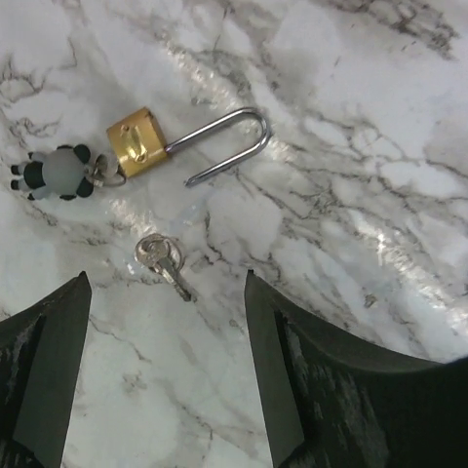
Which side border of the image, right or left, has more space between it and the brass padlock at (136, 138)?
Right.

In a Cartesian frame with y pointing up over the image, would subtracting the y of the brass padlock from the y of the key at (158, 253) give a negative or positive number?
Negative.

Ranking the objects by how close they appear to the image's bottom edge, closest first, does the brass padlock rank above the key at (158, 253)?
No.

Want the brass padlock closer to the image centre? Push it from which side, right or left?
Left.

